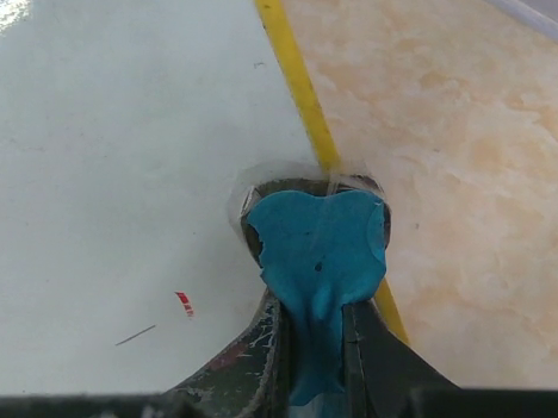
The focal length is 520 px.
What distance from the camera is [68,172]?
0.431 feet

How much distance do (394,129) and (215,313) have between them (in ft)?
0.767

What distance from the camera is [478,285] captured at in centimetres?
29.3

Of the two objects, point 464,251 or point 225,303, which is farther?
point 464,251

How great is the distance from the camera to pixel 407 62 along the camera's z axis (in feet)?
1.229

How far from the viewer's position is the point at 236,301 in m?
0.154

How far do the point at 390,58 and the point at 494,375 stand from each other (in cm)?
23.4

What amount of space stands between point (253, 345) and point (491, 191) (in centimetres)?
26.4

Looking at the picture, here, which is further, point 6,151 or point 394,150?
point 394,150

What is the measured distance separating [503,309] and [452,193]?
0.080 metres

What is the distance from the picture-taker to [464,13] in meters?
0.389

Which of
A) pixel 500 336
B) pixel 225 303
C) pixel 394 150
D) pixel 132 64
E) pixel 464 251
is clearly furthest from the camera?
pixel 394 150

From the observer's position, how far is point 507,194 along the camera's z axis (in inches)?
12.43

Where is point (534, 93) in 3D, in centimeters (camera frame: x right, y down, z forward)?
(18.1, -8.2, 34.7)

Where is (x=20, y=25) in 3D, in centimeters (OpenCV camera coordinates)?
(-5.5, -3.9, 11.8)

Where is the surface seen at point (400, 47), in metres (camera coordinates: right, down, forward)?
(0.091, -0.121, 0.382)

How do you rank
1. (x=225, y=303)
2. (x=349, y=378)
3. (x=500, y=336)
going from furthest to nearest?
(x=500, y=336), (x=225, y=303), (x=349, y=378)

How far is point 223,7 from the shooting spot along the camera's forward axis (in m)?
0.126

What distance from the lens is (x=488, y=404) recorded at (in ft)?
0.108

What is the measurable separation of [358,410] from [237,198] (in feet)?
0.253

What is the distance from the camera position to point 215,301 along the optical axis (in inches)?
6.09

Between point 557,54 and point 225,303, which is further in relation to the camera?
point 557,54

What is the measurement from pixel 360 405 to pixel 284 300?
4.8 cm
